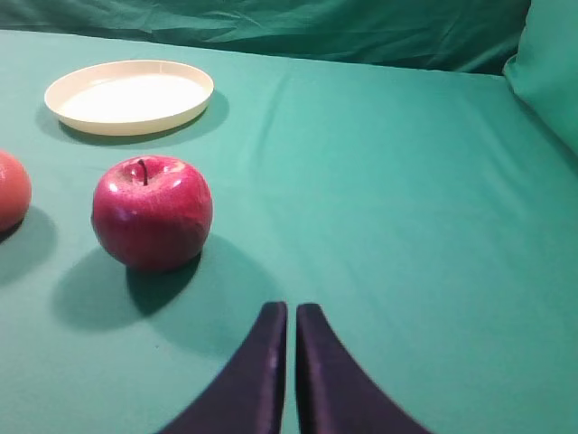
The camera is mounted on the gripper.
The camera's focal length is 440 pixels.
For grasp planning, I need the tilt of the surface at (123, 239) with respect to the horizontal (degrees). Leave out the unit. 80
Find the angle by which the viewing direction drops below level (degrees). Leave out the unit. 38
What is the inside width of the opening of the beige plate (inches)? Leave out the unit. 7.0
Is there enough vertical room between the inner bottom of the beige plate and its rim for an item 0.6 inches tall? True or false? True
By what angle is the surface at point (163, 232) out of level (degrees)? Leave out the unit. 74
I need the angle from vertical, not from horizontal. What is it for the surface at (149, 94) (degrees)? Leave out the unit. 89
